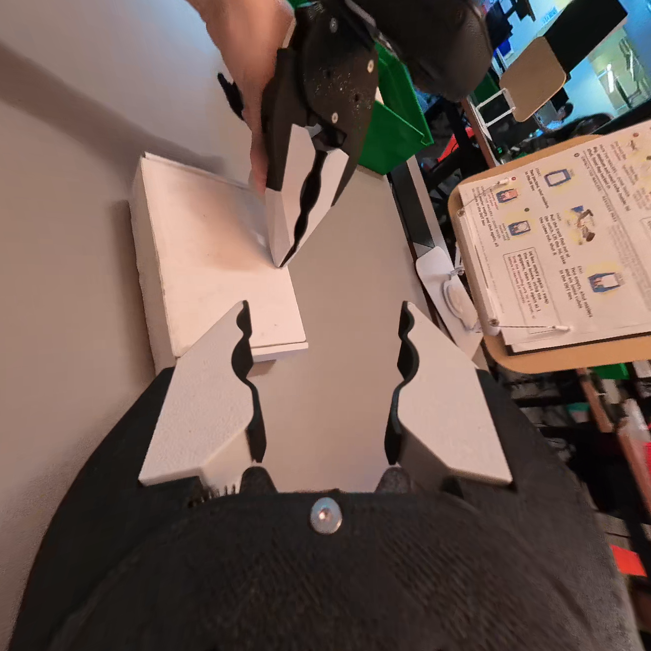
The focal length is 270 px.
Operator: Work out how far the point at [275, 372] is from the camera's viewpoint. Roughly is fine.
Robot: 27 centimeters
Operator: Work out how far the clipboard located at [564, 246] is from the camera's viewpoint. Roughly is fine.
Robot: 39 centimeters
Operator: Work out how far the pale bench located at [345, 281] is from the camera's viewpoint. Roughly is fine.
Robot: 38 centimeters
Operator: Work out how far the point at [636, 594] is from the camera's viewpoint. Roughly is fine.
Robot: 289 centimeters
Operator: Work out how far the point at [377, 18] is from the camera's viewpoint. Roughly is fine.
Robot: 14 centimeters
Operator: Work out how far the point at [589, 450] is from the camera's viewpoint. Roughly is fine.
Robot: 148 centimeters
